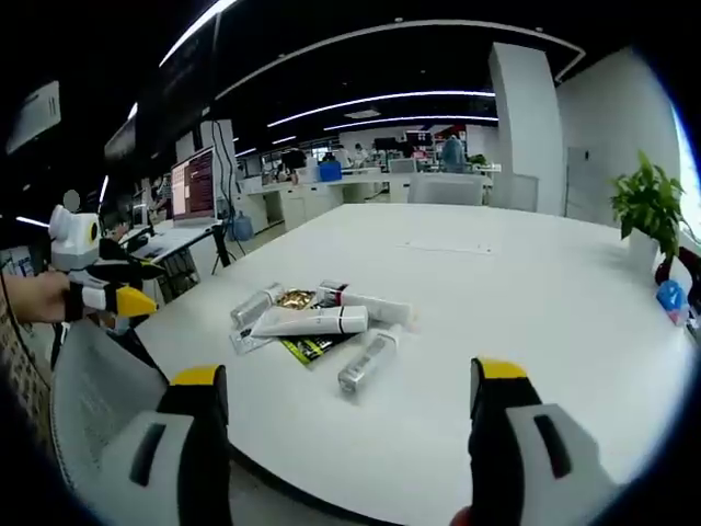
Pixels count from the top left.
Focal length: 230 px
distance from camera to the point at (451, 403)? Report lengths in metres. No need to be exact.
0.20 metres
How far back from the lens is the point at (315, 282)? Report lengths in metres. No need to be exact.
0.49 metres
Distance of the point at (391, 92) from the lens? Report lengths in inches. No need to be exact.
146 inches
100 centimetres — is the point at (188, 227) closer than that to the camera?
yes
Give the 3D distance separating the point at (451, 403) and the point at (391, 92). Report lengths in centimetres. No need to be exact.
512 centimetres
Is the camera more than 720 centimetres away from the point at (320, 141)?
no
